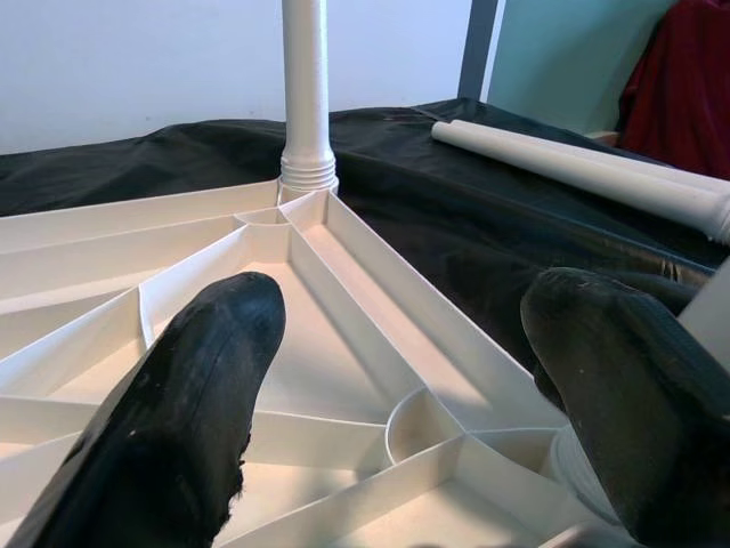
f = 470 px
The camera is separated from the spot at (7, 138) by 49.4 cm.
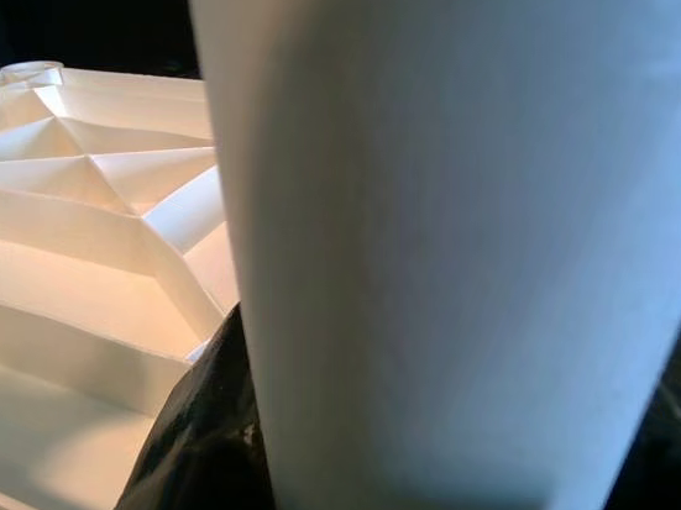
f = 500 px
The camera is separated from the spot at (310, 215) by 4.9 cm.
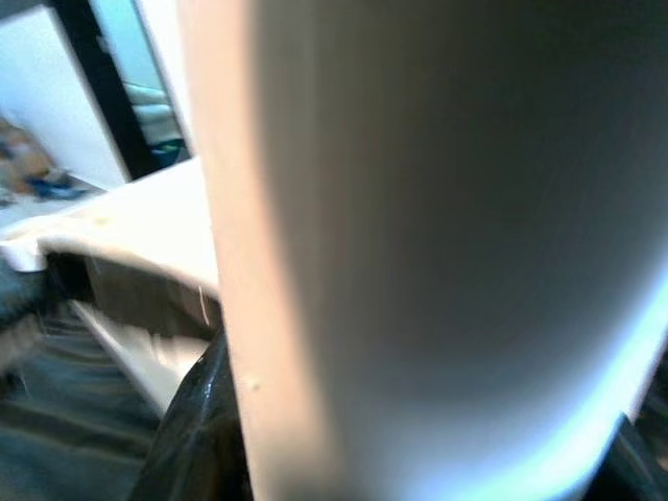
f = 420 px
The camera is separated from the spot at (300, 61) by 4.5 cm.
